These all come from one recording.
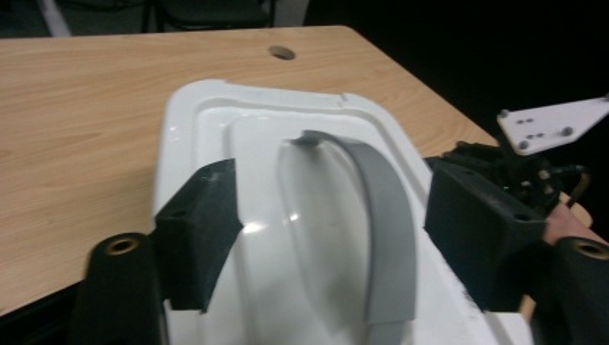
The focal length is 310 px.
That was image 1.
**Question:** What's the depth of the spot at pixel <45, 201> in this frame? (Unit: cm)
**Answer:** From where the picture was taken, the spot at pixel <45, 201> is about 26 cm away.

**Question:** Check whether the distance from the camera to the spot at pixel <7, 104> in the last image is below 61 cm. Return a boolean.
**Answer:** True

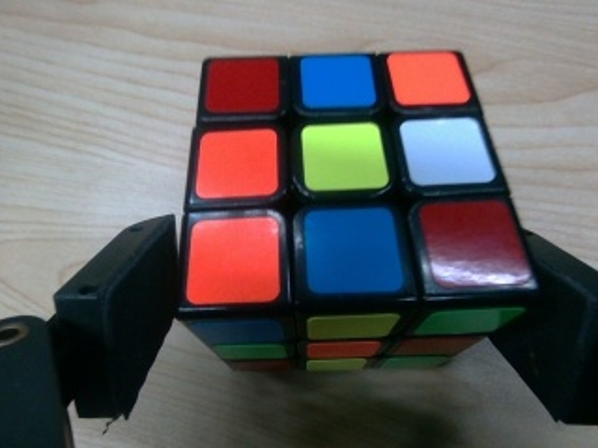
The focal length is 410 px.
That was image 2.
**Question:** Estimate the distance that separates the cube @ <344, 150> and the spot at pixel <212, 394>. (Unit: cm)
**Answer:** The vector from the cube @ <344, 150> to the spot at pixel <212, 394> has a length of 8 cm.

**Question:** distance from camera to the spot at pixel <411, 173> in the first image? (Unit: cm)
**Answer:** The camera's distance to the spot at pixel <411, 173> in the first image comes out to 25 cm.

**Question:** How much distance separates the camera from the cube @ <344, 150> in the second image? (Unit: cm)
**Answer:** Seen from the camera, the cube @ <344, 150> in the second image lies at a depth of 7 cm.

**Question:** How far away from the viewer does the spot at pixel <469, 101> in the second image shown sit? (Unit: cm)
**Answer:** Relative to the camera, the spot at pixel <469, 101> in the second image shown sits at a depth of 7 cm.

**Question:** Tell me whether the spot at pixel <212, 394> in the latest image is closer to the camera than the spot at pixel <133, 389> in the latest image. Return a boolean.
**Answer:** False

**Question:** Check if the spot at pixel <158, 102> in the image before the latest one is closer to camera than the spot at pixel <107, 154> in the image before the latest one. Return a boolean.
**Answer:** False

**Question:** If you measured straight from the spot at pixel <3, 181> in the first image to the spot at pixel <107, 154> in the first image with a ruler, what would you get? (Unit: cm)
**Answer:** The segment joining the spot at pixel <3, 181> in the first image and the spot at pixel <107, 154> in the first image has a length of 8 cm.

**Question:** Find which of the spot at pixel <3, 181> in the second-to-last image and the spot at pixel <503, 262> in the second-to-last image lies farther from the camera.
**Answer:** Seen from the camera, of the spot at pixel <3, 181> in the second-to-last image and the spot at pixel <503, 262> in the second-to-last image the further one is the spot at pixel <3, 181> in the second-to-last image.

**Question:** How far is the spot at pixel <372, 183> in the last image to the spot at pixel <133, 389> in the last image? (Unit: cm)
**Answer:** The distance from the spot at pixel <372, 183> in the last image to the spot at pixel <133, 389> in the last image is 5 cm.

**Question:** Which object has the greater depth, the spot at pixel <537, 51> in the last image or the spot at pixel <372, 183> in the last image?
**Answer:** Checking the spot at pixel <537, 51> in the last image against the spot at pixel <372, 183> in the last image, the farther from the camera turns out to be the spot at pixel <537, 51> in the last image.

